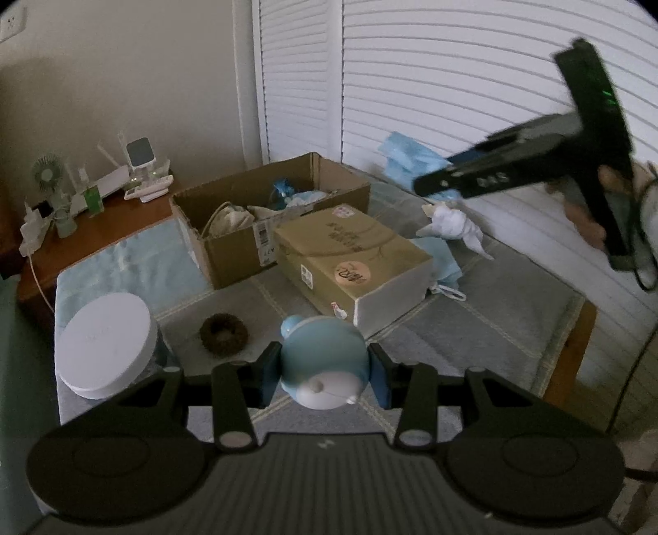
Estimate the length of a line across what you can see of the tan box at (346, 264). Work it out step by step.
Real size ~ 15.4 cm
Edge pixels: (281, 224), (413, 306)
Apparent size = sqrt((413 - 281)**2 + (306 - 224)**2) = 155 px
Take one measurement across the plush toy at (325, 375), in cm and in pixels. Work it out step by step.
Real size ~ 4.2 cm
Edge pixels: (325, 316), (325, 409)
Apparent size = 409 - 316 = 93 px
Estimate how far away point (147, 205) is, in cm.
61.8
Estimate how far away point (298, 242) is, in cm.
28.5
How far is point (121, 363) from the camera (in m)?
0.17
